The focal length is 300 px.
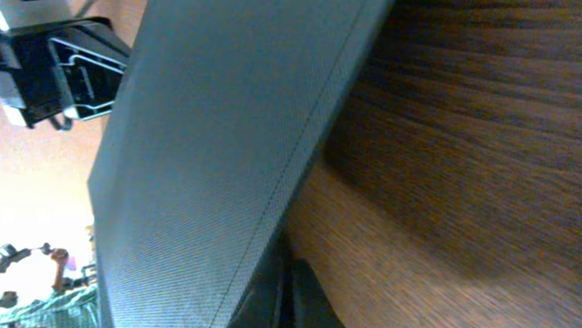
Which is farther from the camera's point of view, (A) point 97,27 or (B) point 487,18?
(A) point 97,27

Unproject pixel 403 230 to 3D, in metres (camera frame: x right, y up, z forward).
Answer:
(0.041, -0.024, 0.110)

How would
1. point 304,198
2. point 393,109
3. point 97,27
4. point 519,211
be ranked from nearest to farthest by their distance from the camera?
1. point 519,211
2. point 393,109
3. point 304,198
4. point 97,27

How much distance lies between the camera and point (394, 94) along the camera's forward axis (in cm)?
10.8

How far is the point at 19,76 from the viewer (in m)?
0.204

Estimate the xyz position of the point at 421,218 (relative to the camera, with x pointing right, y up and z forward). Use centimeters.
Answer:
(4.5, -1.9, 10.4)

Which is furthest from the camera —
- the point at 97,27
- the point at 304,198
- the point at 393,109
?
the point at 97,27

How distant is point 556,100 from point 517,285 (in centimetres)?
5.0

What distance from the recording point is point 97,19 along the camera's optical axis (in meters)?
0.258

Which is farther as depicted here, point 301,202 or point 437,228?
point 301,202

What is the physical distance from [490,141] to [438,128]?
16mm

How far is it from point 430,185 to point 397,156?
16 mm

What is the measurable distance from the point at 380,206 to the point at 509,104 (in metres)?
0.055

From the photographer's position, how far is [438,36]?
9.5 cm

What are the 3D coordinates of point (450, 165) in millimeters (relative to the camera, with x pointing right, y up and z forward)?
(51, 0, 95)

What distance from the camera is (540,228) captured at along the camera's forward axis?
7.8 cm

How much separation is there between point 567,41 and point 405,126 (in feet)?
0.151

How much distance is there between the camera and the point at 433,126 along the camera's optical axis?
0.098 meters

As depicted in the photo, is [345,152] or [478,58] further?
[345,152]

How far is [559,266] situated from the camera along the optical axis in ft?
0.248

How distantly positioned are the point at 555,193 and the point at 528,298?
0.030 meters

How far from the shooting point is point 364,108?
119mm

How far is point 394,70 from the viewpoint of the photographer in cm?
10.7
